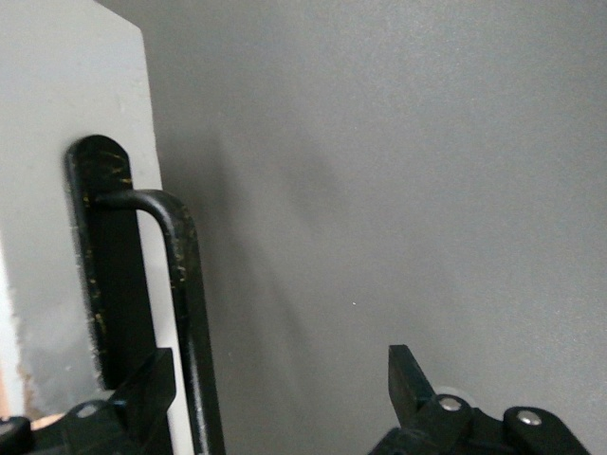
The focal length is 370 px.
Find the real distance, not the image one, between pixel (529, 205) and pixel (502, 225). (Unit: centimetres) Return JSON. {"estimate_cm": 2.1}
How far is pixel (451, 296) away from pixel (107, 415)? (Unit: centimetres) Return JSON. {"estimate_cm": 22.6}
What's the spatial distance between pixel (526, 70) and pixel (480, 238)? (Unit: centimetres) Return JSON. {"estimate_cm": 11.1}
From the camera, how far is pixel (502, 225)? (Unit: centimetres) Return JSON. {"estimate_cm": 24.7}
